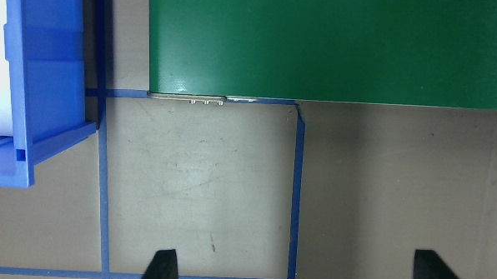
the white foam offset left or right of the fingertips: Left 31.4 centimetres
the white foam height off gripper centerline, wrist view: Up 1.6 centimetres
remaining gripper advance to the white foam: 27.8 centimetres
